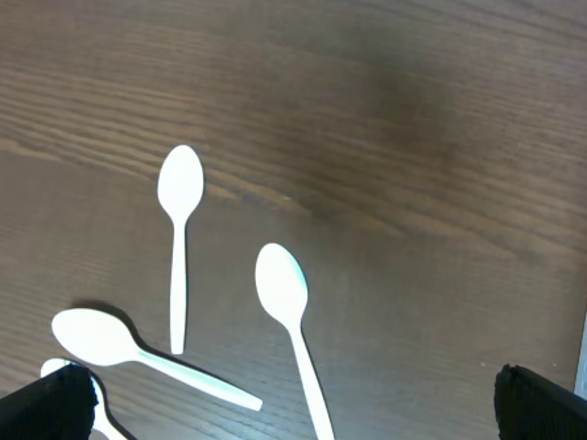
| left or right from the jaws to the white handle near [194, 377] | Left. |
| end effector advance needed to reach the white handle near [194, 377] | 6.8in. |
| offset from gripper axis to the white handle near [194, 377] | 2.8in left and 6.5in down. |
